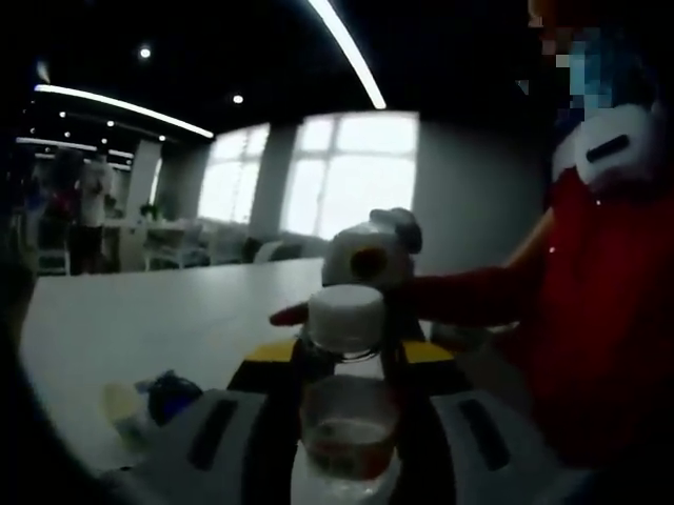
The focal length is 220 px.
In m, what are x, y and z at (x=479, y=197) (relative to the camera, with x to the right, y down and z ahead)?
(1.466, -0.543, 2.098)

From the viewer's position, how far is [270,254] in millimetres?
1630

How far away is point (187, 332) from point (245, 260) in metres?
2.240

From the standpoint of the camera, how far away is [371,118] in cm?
260.0

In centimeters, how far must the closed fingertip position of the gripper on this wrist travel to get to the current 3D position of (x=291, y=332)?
56.6

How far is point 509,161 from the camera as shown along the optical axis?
1923 mm

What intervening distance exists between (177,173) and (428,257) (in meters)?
5.809

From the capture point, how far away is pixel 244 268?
4.245ft

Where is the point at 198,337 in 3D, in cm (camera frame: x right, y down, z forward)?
(-38.3, 23.5, 45.4)

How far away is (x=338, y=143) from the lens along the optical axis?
2.772 meters

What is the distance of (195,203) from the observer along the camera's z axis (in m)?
3.897

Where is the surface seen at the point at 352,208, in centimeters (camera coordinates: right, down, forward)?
(7.7, -46.3, 270.2)

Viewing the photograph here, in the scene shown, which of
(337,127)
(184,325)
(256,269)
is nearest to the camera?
(184,325)

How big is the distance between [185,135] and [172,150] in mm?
1019

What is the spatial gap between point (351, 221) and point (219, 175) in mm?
2900

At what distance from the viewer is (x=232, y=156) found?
3.558m

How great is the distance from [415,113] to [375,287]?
292.4 cm

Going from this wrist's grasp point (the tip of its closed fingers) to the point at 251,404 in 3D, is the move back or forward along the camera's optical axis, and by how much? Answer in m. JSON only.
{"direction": "back", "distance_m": 0.067}

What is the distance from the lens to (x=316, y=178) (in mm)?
2890

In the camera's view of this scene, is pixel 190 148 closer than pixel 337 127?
No

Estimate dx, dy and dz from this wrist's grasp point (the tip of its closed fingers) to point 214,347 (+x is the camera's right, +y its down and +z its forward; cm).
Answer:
(-31.9, 19.6, 31.3)

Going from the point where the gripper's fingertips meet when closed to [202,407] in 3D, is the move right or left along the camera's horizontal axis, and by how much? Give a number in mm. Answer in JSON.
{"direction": "left", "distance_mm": 47}

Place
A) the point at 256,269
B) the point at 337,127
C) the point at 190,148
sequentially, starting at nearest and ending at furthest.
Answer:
the point at 256,269
the point at 337,127
the point at 190,148

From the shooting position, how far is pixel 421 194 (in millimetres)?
2369

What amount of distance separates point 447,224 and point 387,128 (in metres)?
1.406

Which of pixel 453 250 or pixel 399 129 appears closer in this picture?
pixel 453 250

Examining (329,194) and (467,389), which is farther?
(329,194)
